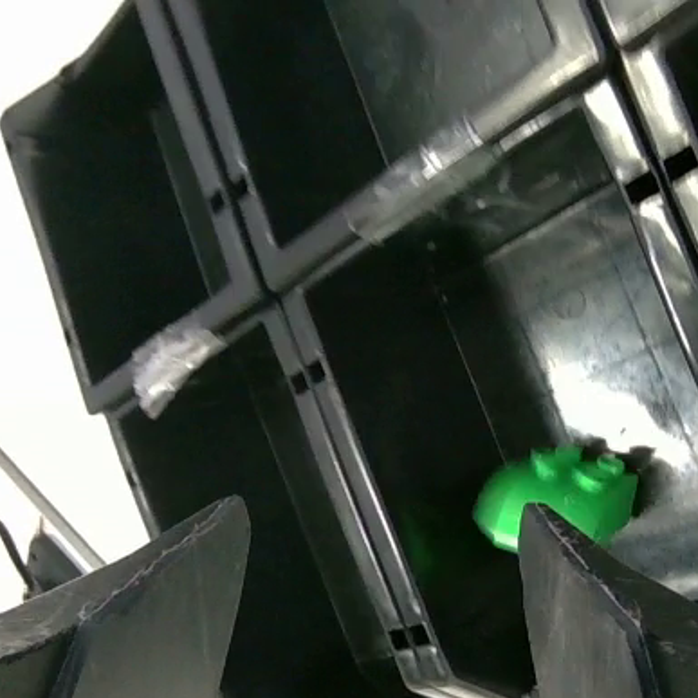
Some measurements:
Approach-axis distance from fingertips to the black plastic tray located at (325, 91), please.
A. 54 mm
B. 187 mm
C. 100 mm
D. 347 mm
=> B
Should the end effector go left or right so it's aligned with the black plastic tray located at (325, 91)?
A. right
B. left
=> B
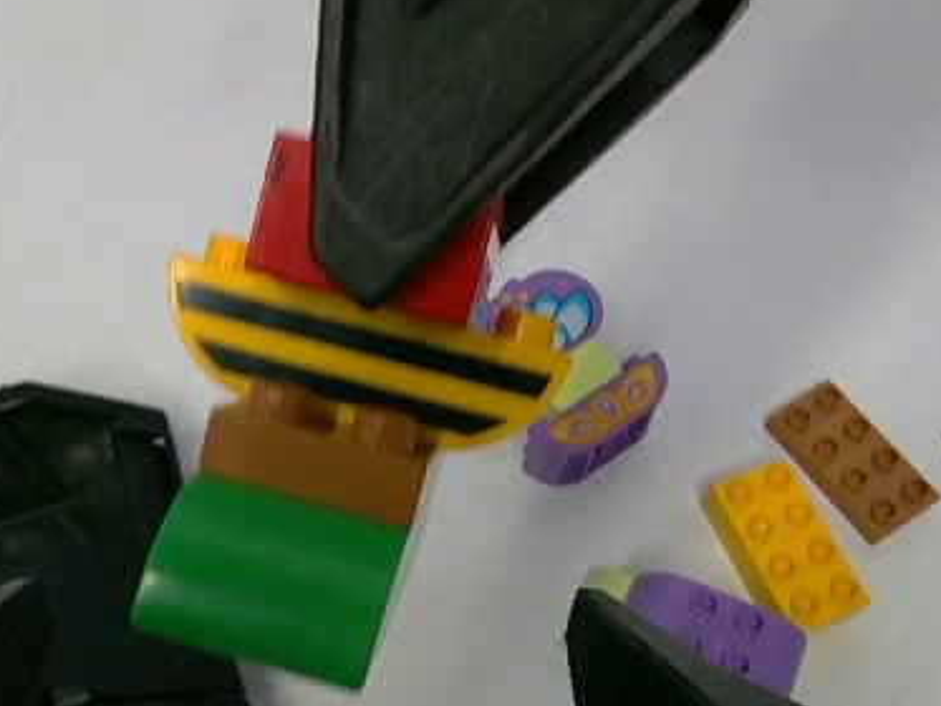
Approach-axis distance from fingertips to the brown brick located at (826, 432), please.
A. 190 mm
B. 130 mm
C. 276 mm
=> A
Should the end effector go left or right so it's aligned with the brown brick located at (826, 432)?
A. left
B. right
=> B
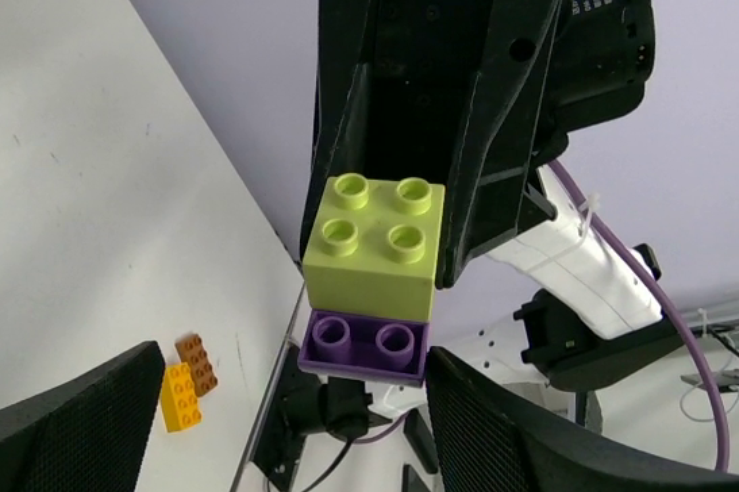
Should the end effector go left or right so it's aligned with the purple two-by-four brick located at (350, 346)?
A. right
B. left
=> A
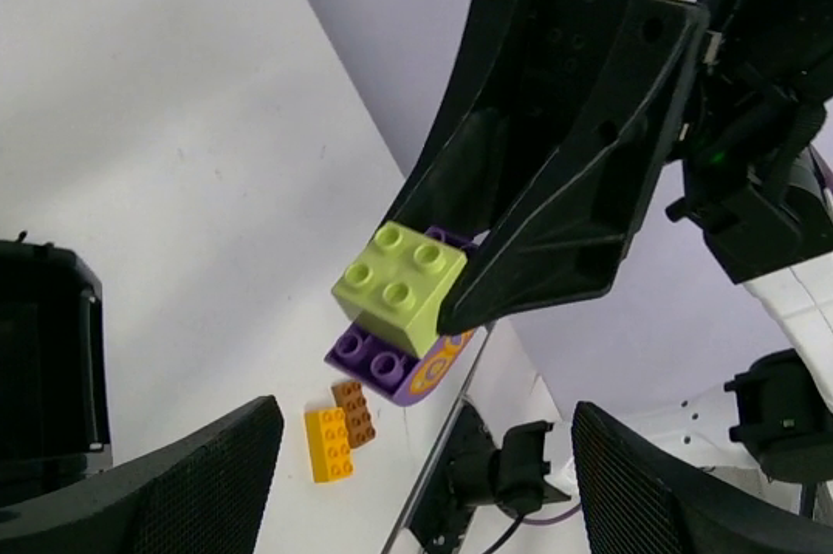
Should the end effector go left or right so it's aligned with the bright green brick?
A. left
B. right
=> A
